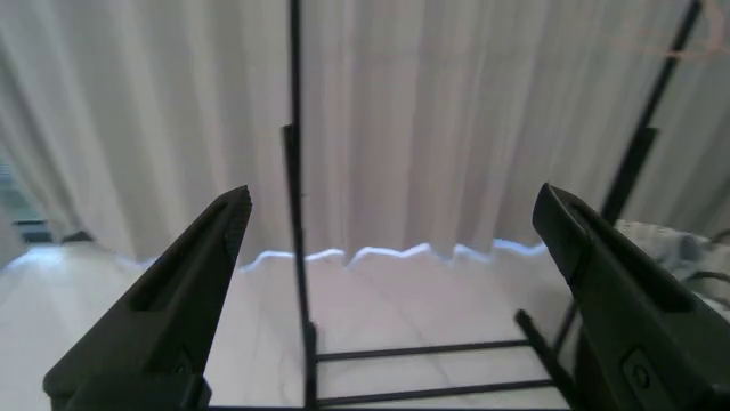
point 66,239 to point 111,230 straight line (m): 0.3
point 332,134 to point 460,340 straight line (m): 0.8
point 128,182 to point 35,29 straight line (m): 0.5
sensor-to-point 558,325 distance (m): 1.3
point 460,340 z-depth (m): 1.2
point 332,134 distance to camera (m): 1.3
